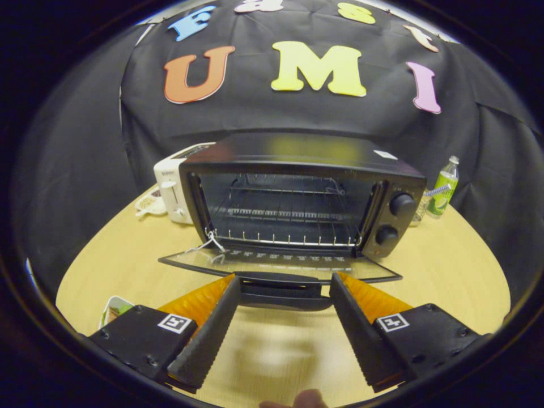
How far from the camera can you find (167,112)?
0.566 m

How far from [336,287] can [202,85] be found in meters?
0.790

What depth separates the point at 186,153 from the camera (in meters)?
0.390

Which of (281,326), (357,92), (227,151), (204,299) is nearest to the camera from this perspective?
(204,299)

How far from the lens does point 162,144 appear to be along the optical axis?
2.089ft

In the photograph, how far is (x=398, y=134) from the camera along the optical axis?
21.59 inches

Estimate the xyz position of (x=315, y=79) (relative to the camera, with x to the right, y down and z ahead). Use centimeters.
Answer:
(14.4, -52.2, 49.6)

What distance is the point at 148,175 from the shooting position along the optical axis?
2.263ft

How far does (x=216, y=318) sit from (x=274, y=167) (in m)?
0.173

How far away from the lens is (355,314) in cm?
7.7

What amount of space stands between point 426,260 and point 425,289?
3.20 inches

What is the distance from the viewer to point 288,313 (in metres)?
0.210

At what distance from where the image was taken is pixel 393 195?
0.190 m

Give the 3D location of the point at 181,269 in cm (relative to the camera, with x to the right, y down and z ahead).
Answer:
(-16.2, 13.0, 27.4)

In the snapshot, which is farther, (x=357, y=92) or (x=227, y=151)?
(x=357, y=92)

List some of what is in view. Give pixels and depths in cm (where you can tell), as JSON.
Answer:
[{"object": "green-labelled bottle", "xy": [442, 190]}, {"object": "white pop-up toaster", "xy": [173, 185], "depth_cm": 31.7}, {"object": "round wooden table", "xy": [445, 272]}, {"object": "black toaster oven", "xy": [304, 192]}]

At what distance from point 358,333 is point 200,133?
29.52 inches

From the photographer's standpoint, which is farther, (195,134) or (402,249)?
(195,134)
